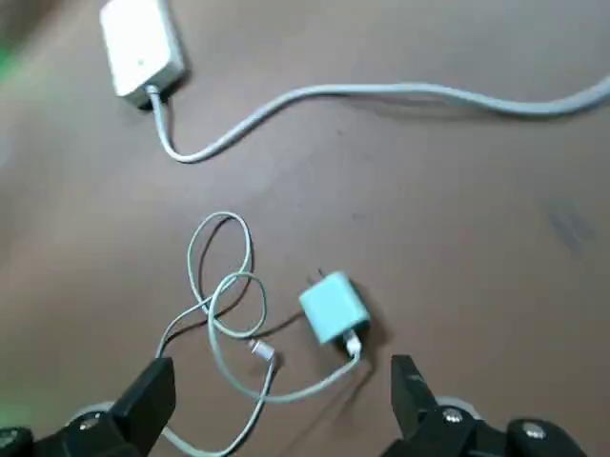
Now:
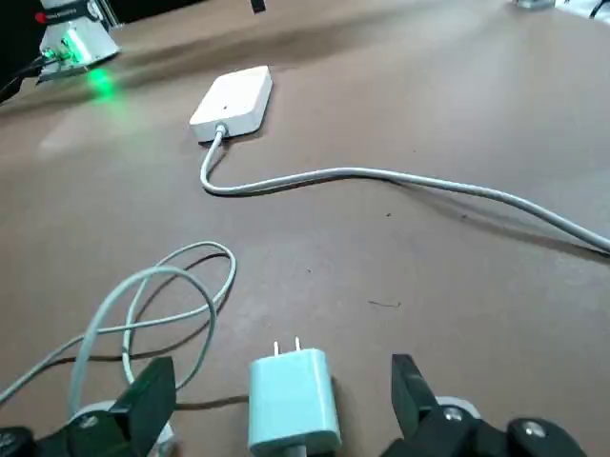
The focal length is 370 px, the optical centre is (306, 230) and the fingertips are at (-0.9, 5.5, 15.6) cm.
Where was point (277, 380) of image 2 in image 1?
[320, 301]
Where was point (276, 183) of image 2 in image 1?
[235, 134]
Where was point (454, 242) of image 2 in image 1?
[397, 141]
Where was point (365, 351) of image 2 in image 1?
[365, 256]
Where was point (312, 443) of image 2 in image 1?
[355, 325]
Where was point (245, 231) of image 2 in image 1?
[232, 189]
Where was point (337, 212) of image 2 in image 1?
[297, 144]
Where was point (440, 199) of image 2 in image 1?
[374, 100]
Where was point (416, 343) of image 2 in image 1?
[397, 240]
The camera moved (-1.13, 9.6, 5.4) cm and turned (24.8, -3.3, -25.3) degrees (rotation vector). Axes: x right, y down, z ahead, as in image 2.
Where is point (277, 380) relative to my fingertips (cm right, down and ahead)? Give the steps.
In image 1: (320, 301)
Lens distortion: small
Without the rotation = (320, 301) rotated by (-24.8, 3.3, 25.3) degrees = (267, 494)
Shift in y = 494 - 380 = 114 px
Pixels from centre = 494 - 230 = 264 px
Depth = (focal length * move down - pixels from centre * move ahead) / shift = (370 * 9.6 - 264 * 5.4) / 114 = (3552 - 1425.6) / 114 = 2126.4 / 114 = 18.7 cm
Right of the camera = (x - centre x) * depth / focal length = (277 - 306) * 18.7 / 370 = -1.5 cm
Down from the camera = (y - centre y) * depth / focal length = (380 - 230) * 18.7 / 370 = 7.6 cm
Offset = (right, down, depth) - fingertips = (-1.5, 7.6, 18.7) - (-0.9, 5.5, 15.6) = (-0.6, 2.1, 3.1) cm
Between the fingers? no
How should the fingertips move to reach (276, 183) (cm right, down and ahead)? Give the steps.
In image 1: (235, 134)
Lens distortion: small
Without the rotation = (235, 134) rotated by (-24.8, 3.3, 25.3) degrees = (270, 276)
Shift in y = 276 - 183 = 93 px
Pixels from centre = 276 - 230 = 46 px
Depth = (focal length * move down - pixels from centre * move ahead) / shift = (370 * 9.6 - 46 * 5.4) / 93 = (3552 - 248.4) / 93 = 3303.6 / 93 = 35.5 cm
Right of the camera = (x - centre x) * depth / focal length = (276 - 306) * 35.5 / 370 = -2.9 cm
Down from the camera = (y - centre y) * depth / focal length = (183 - 230) * 35.5 / 370 = -4.5 cm
Offset = (right, down, depth) - fingertips = (-2.9, -4.5, 35.5) - (-0.9, 5.5, 15.6) = (-2.0, -10.0, 19.9) cm
Between the fingers? no
